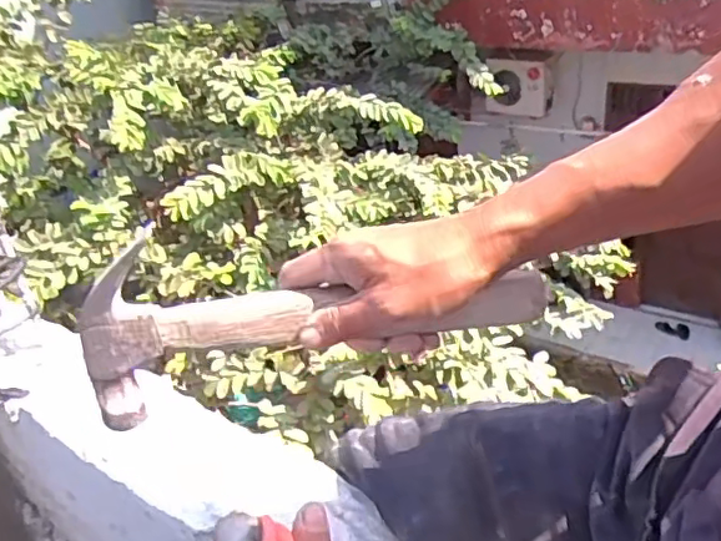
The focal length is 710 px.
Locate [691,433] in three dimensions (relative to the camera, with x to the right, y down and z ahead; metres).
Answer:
(0.189, 0.093, 0.404)

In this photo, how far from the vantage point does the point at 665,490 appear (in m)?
0.376

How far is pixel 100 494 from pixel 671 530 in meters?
0.549

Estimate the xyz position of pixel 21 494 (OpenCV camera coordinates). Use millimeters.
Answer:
(-438, 290, 915)

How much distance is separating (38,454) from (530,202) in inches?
25.37

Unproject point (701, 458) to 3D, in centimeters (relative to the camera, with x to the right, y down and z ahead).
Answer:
(18.1, 9.9, 37.5)

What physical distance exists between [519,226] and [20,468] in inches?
28.73

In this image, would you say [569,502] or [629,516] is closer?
[629,516]

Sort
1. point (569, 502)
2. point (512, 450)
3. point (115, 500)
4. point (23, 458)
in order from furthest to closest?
1. point (23, 458)
2. point (115, 500)
3. point (512, 450)
4. point (569, 502)

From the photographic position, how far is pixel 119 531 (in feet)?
2.344

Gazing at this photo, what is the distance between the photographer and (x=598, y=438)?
46.2 cm

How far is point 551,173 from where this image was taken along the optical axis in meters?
0.396

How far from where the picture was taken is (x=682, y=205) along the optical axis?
15.40 inches

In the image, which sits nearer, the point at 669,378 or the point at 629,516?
the point at 629,516

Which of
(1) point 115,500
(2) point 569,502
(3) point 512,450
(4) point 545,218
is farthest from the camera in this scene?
(1) point 115,500

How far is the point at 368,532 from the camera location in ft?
1.896

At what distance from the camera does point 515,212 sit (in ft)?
1.289

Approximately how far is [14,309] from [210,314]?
59.2cm

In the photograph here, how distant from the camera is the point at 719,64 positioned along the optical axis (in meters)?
0.381

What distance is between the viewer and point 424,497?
526 mm

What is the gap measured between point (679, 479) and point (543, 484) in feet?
0.317

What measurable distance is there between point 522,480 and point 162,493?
0.329 meters
